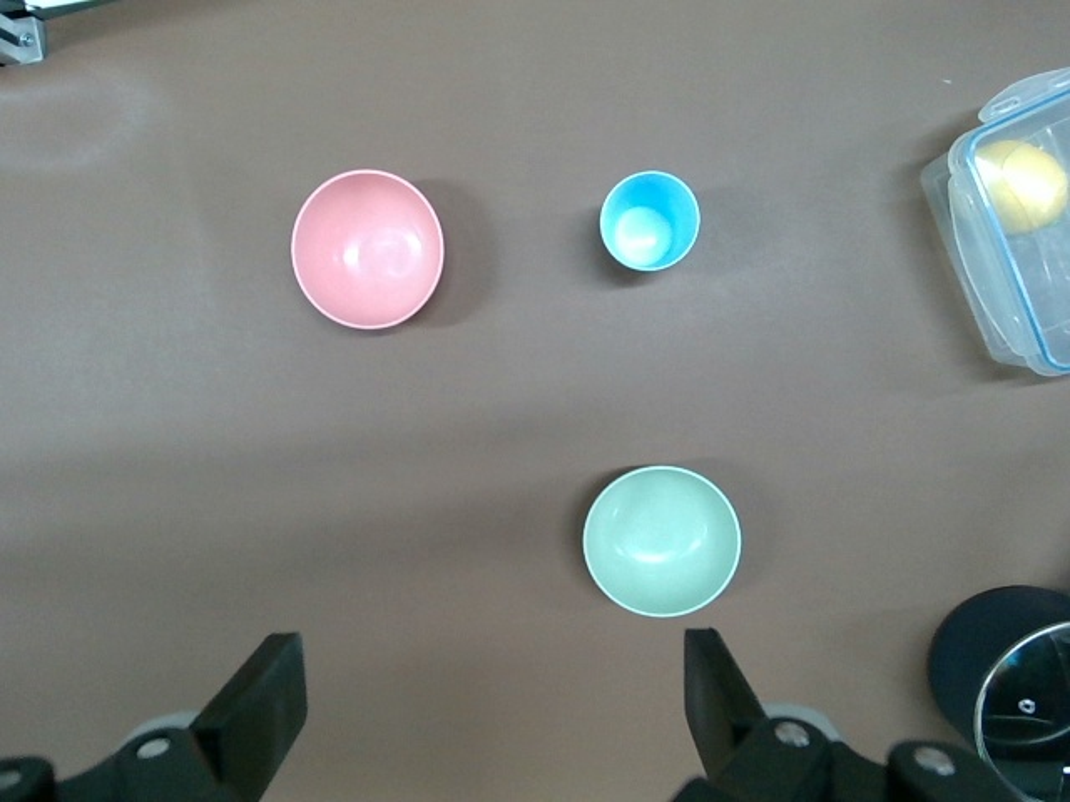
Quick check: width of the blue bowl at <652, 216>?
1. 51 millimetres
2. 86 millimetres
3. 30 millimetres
2
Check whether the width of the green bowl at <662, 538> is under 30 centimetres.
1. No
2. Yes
2
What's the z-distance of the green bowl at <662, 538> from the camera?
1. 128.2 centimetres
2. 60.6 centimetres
2
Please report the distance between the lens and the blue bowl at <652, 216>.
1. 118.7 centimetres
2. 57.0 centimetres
2
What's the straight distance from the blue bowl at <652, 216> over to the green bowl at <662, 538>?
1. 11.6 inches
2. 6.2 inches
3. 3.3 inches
1
